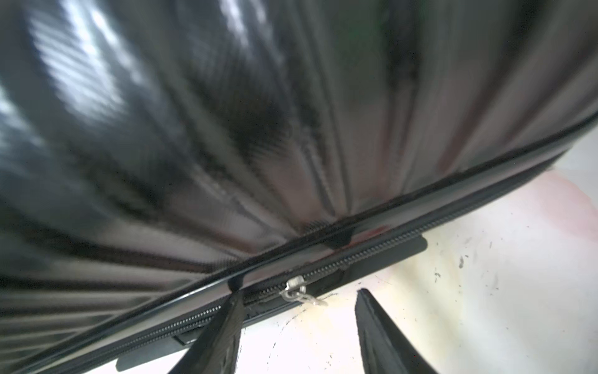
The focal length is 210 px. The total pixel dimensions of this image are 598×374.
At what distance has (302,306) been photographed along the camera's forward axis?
19.4 cm

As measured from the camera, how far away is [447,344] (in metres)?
0.156

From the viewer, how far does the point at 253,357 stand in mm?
188

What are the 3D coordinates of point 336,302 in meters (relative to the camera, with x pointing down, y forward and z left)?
(0.099, 0.189, -0.037)

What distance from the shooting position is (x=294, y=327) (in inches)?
7.45

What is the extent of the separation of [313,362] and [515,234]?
19.5 centimetres

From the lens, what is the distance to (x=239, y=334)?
0.093 metres

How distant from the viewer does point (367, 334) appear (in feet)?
0.250

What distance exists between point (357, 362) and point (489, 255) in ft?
0.442

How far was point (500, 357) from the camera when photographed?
0.146 metres

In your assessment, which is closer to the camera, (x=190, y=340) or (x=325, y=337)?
(x=190, y=340)

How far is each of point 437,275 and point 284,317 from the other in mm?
138

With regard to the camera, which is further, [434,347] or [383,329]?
[434,347]

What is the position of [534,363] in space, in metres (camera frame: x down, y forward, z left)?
(0.112, 0.140, -0.161)

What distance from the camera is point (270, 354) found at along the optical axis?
0.186 metres

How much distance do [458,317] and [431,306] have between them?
18 mm
